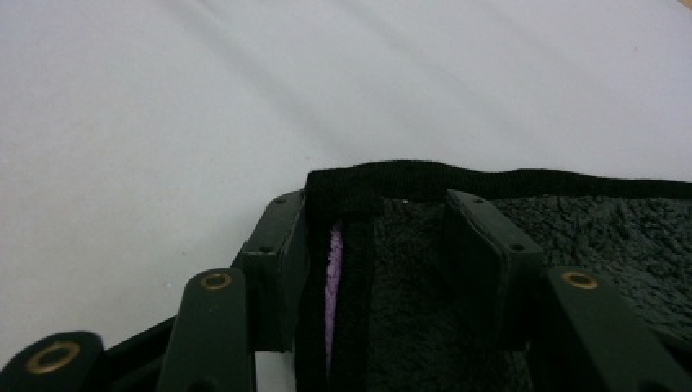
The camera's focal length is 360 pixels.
Judging by eye, the spot at (364, 347) is 3.4 inches from the camera.
The estimated distance from the cloth @ (490, 185) to the spot at (619, 257) is 1.8 inches.
The cloth @ (490, 185) lies at roughly 4.5 inches from the camera.
The distance of the spot at (204, 61) from the spot at (364, 347) is about 4.8 inches.
The distance of the spot at (175, 22) from the spot at (513, 204) is about 5.9 inches.
